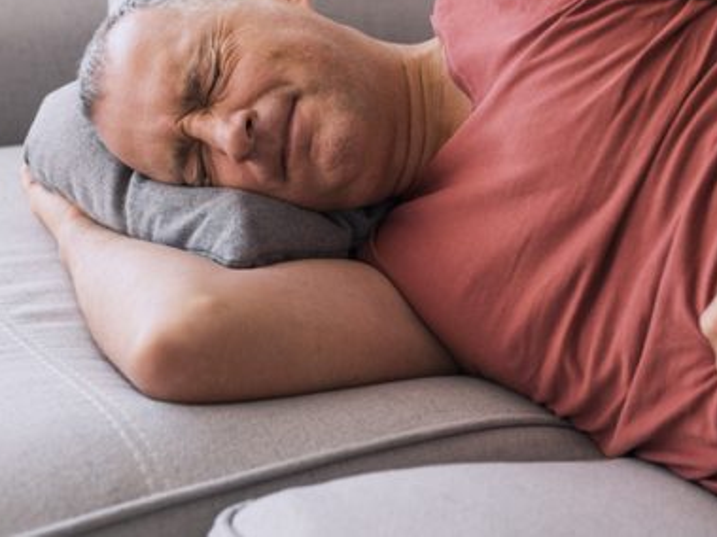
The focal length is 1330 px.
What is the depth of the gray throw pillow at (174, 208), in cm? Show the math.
Endpoints: (32, 121), (357, 254)
True size ≈ 38.1 cm
Apparent size = √((357 - 32)² + (254 - 121)²) = 351 px
Depth = focal length × true size / apparent size = 1330 × 38.1 / 351 = 144.4 cm
